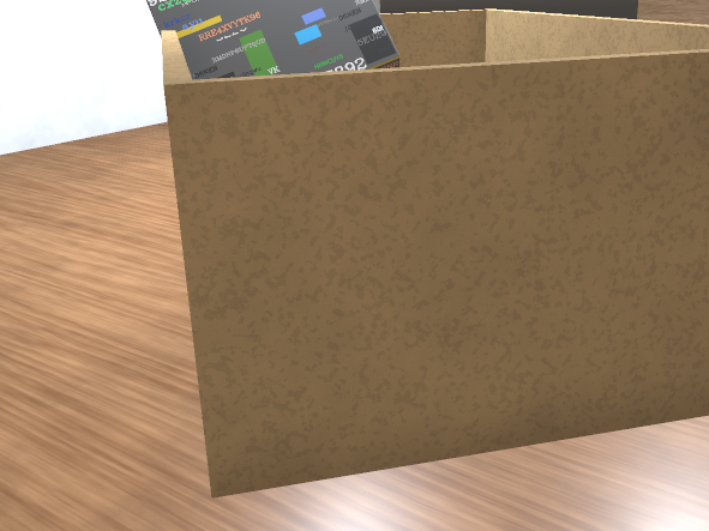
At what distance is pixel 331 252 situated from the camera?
40.2 cm

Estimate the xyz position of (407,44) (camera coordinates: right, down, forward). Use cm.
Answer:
(6.4, -26.6, 96.7)

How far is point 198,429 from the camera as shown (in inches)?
19.69

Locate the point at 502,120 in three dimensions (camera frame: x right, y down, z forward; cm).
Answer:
(7.4, -7.3, 40.0)

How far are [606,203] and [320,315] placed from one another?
16.5cm

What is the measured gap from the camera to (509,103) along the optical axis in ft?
1.305

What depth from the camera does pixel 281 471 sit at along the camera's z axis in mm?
437

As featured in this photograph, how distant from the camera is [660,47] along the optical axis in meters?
0.638

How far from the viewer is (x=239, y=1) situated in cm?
78.2

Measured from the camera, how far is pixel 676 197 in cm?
43.7

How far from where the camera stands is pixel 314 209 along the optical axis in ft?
1.289

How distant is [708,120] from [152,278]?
515 mm

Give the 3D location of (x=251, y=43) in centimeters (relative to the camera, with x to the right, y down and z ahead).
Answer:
(-9.9, -21.3, 76.9)

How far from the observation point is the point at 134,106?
155.9 centimetres

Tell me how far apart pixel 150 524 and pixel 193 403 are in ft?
0.412

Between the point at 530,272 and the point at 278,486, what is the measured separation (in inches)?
7.12
